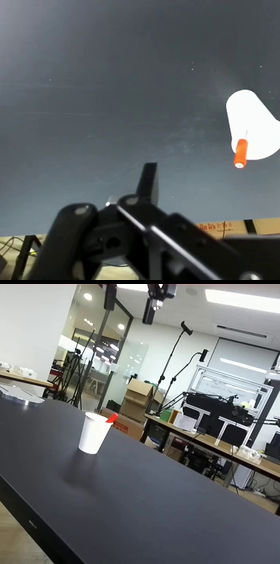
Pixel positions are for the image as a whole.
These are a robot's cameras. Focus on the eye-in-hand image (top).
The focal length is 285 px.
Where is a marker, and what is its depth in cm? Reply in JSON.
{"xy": [241, 153], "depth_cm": 46.5}
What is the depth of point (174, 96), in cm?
52.5
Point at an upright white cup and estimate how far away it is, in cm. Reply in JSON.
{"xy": [255, 122], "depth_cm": 46.7}
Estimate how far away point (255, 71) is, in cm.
50.7
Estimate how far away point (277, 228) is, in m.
1.93
